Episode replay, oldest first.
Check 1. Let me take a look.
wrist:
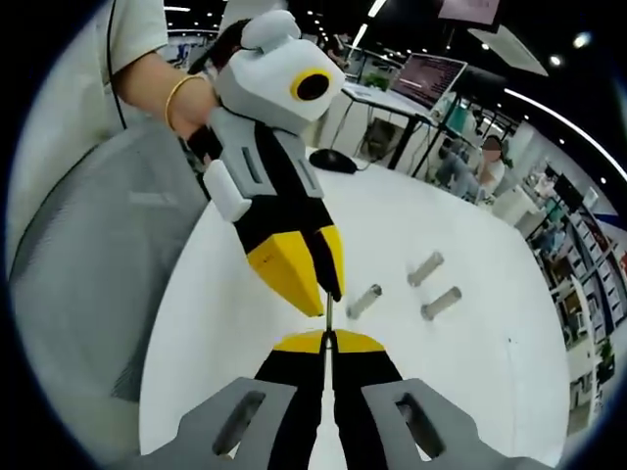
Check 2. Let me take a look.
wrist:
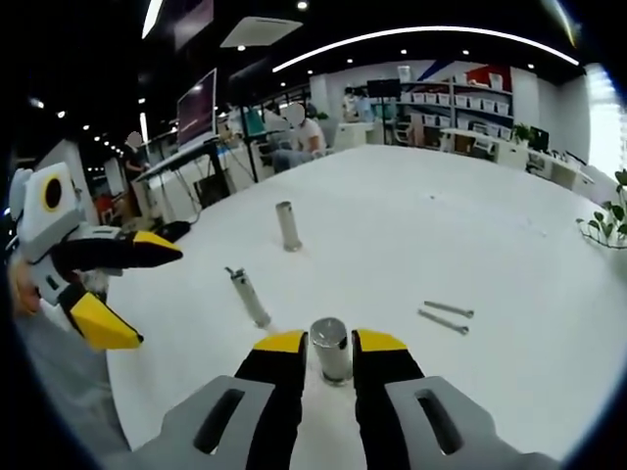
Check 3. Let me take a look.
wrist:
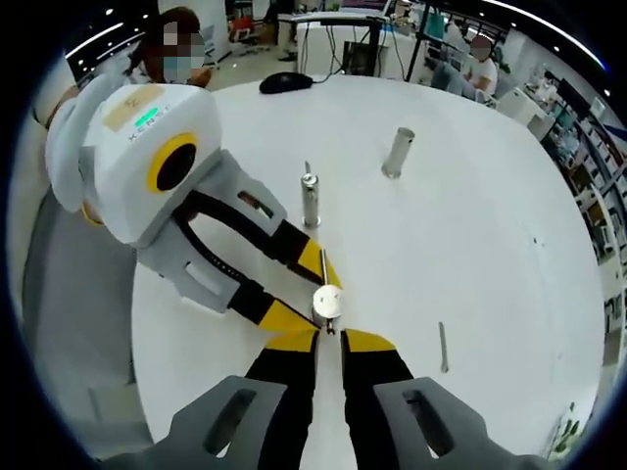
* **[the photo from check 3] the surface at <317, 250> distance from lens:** 138 millimeters
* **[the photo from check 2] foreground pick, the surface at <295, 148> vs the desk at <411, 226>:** The desk at <411, 226>
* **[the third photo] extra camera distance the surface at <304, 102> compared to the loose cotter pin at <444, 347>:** 161 millimeters
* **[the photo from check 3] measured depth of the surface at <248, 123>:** 284 millimeters
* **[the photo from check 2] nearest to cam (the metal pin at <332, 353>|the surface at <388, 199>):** The metal pin at <332, 353>
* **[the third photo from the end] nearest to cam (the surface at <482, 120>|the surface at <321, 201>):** The surface at <321, 201>
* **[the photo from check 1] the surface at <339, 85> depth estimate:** 114 millimeters
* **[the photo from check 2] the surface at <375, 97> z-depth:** 3092 millimeters
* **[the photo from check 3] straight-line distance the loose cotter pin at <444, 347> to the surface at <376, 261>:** 111 millimeters
